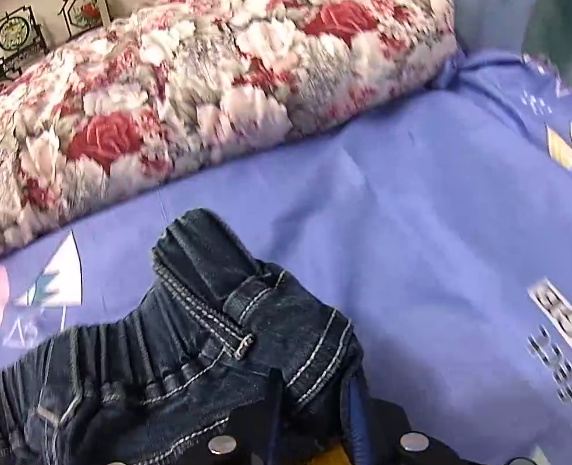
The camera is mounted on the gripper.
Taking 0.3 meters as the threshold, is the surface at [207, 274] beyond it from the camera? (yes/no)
No
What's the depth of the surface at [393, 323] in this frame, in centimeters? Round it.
24 centimeters
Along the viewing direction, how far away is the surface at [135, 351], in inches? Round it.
6 inches
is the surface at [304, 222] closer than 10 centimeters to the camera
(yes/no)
No
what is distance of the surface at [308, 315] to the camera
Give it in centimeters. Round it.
12 centimeters
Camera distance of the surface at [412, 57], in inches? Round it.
14 inches
